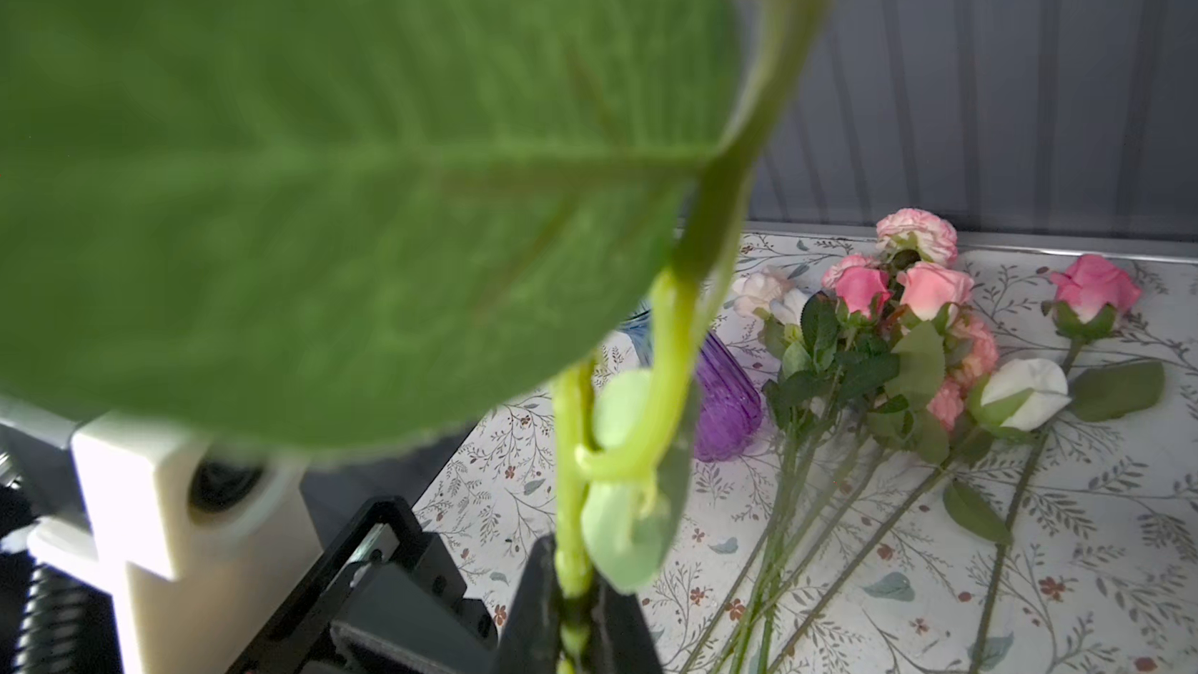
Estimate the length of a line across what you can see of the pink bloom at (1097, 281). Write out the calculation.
Actual span ≈ 4.7 cm
Endpoints: (1074, 311), (1112, 264)
Apparent span = √((1112 - 1074)² + (311 - 264)²) = 60 px
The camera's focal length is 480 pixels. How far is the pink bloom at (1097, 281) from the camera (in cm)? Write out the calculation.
Depth = focal length × actual span / apparent span = 480 × 4.7 / 60 = 37.6 cm
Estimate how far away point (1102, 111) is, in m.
0.417
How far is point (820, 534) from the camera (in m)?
0.417
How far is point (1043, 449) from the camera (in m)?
0.380
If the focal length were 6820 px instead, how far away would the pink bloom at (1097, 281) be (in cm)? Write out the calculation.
Depth = focal length × actual span / apparent span = 6820 × 4.7 / 60 = 534.2 cm
